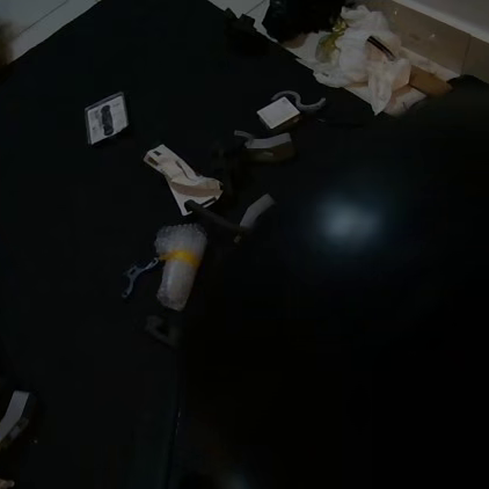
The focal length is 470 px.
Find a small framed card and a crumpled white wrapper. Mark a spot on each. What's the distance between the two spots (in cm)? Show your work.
Small framed card: at (107, 117), depth ~ 109.1 cm
Crumpled white wrapper: at (182, 175), depth ~ 92.7 cm
Offset across the image ~ 26.1 cm
Depth offset = 109.1 - 92.7 = 16.4 cm
Distance = sqrt(offset across the image**2 + depth offset**2) = sqrt(26.1**2 + 16.4**2) = 30.8 cm
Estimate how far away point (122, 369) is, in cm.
80.7
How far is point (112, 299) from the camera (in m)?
0.87
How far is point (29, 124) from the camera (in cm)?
116.7
